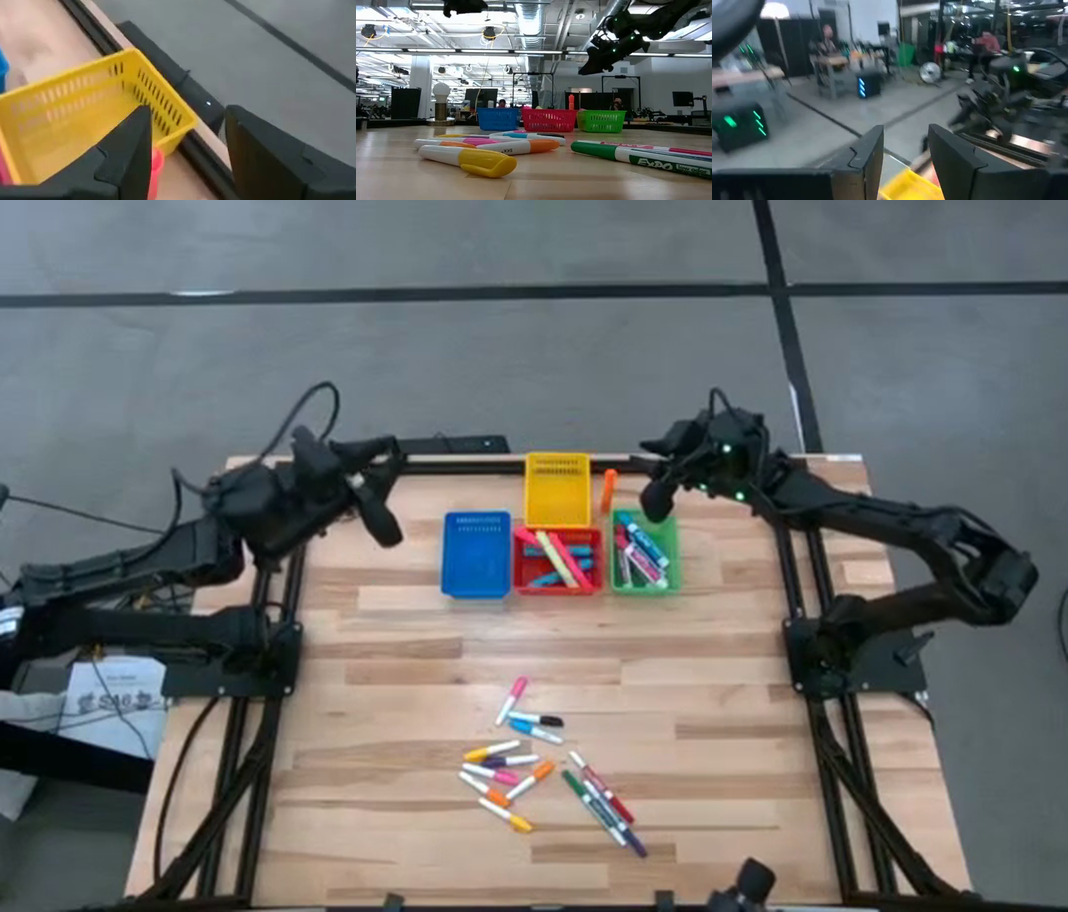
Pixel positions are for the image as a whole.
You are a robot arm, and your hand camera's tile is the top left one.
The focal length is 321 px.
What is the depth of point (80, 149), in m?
0.308
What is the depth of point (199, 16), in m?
1.980
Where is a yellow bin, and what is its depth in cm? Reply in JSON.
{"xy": [89, 118], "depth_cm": 33.4}
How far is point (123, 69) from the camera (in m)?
0.343
